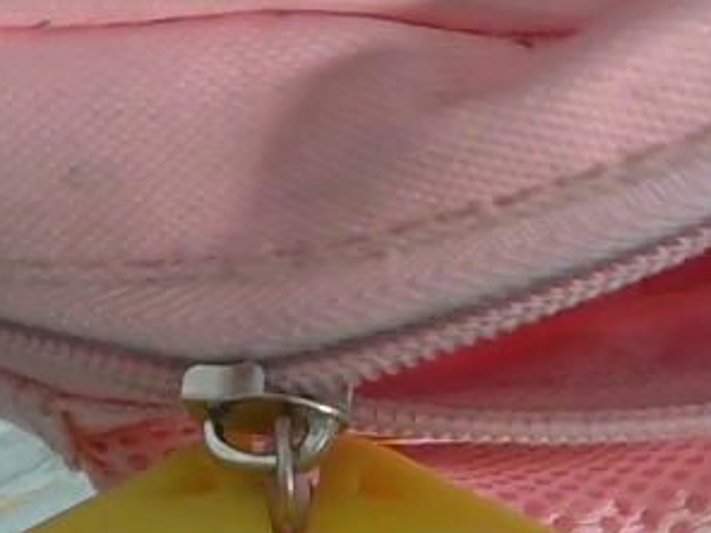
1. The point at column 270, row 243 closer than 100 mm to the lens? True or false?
true
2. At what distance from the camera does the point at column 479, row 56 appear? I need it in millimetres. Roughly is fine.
82 mm, roughly.
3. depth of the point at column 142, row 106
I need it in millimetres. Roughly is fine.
About 76 mm from the camera.
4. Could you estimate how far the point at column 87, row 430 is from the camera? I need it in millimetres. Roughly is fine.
It's roughly 89 mm from the lens.
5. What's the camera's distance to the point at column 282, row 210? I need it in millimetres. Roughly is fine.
The camera is 77 mm from the point at column 282, row 210.
